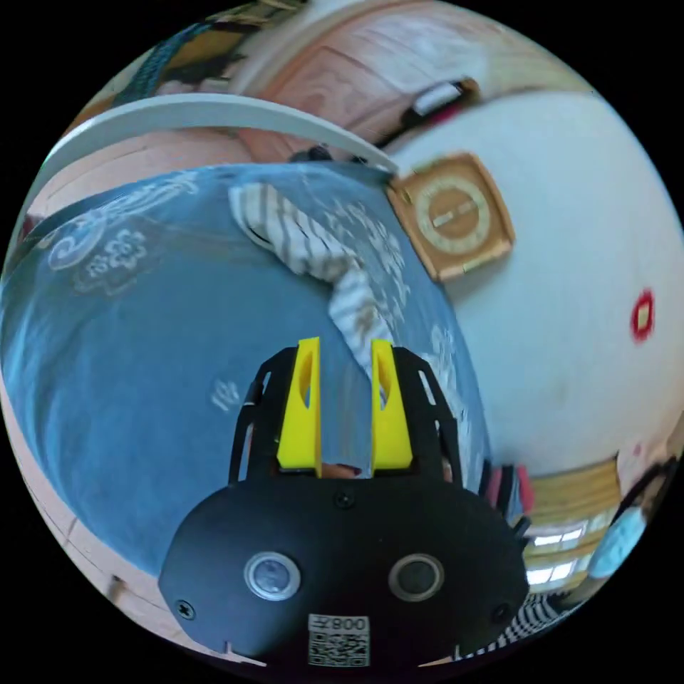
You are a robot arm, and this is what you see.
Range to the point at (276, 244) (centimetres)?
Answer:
Approx. 21.9 centimetres.
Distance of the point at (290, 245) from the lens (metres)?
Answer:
Approx. 0.226 metres.
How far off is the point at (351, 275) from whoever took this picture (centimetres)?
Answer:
Approx. 28.2 centimetres.
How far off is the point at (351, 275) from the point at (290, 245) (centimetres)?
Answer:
Approx. 9.8 centimetres.
